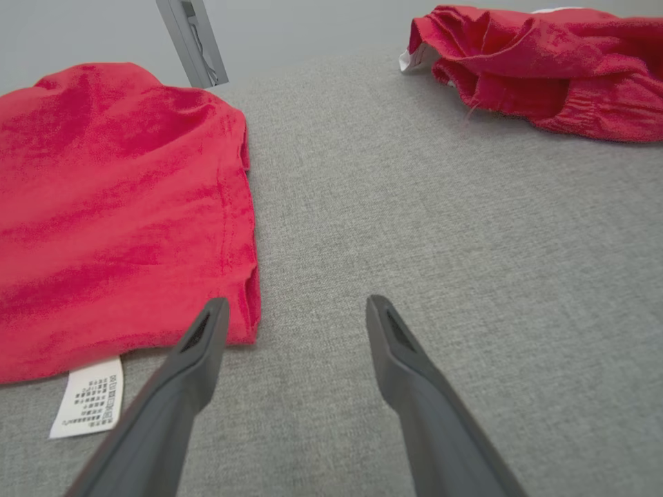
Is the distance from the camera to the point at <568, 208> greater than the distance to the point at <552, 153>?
Nope
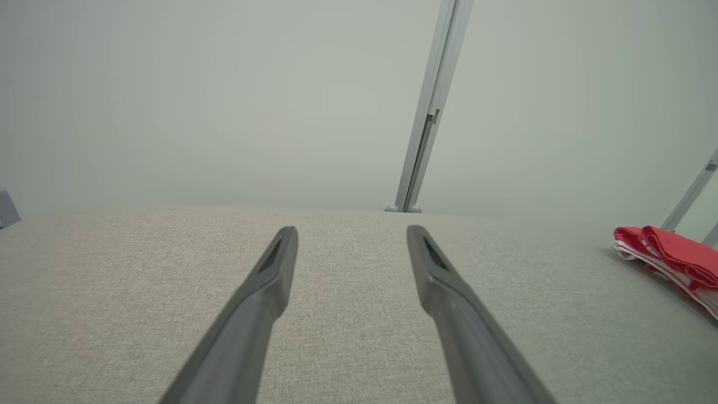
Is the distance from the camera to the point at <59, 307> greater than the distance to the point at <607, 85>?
Nope
